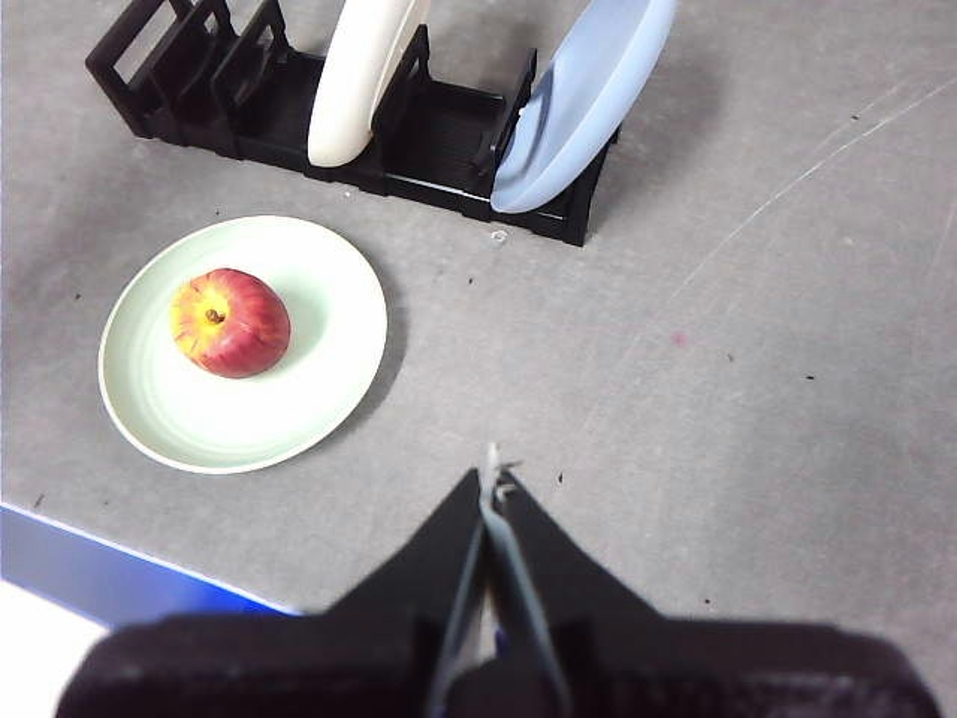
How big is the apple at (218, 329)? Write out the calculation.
Actual size ~ 6.8 cm
Edge pixels: (179, 349), (278, 299)
Apparent size = sqrt((278 - 179)**2 + (349 - 299)**2) = 111 px
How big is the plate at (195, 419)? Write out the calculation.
Actual size ~ 19.9 cm
Edge pixels: (108, 412), (375, 278)
Apparent size = sqrt((375 - 108)**2 + (412 - 278)**2) = 299 px
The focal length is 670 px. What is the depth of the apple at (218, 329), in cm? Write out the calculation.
Distance from the camera = focal length * actual size / apparent size = 670 * 6.8 / 111 = 41.0 cm
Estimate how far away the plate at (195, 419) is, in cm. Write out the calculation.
Distance from the camera = focal length * actual size / apparent size = 670 * 19.9 / 299 = 44.6 cm
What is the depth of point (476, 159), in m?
0.535
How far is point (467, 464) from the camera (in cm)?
45.0
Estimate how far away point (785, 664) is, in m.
0.055
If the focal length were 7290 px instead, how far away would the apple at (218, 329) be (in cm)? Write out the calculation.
Distance from the camera = focal length * actual size / apparent size = 7290 * 6.8 / 111 = 446.6 cm
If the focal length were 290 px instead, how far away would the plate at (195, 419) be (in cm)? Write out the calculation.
Distance from the camera = focal length * actual size / apparent size = 290 * 19.9 / 299 = 19.3 cm
